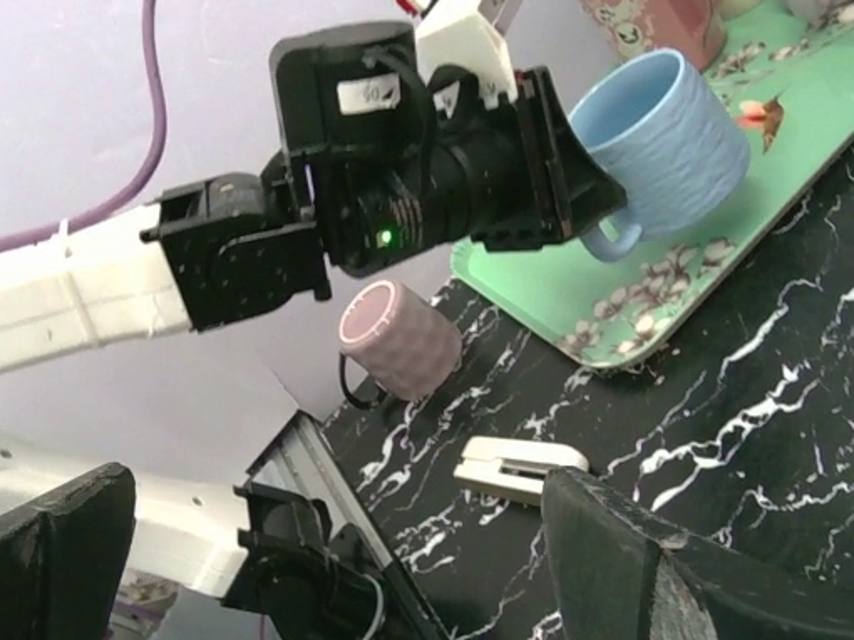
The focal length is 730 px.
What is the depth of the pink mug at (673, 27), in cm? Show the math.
True size ≈ 10.3 cm
Edges: (603, 27), (724, 27)
Size in pixels = 724 - 603 = 121 px
Depth = focal length × true size / size in pixels = 730 × 10.3 / 121 = 62.1 cm
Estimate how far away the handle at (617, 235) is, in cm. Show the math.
True size ≈ 3.7 cm
Edges: (591, 253), (637, 223)
Size in pixels = √((637 - 591)² + (253 - 223)²) = 55 px
Depth = focal length × true size / size in pixels = 730 × 3.7 / 55 = 49.1 cm
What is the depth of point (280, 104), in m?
0.34
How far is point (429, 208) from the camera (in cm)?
38.0
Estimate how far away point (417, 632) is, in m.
0.53
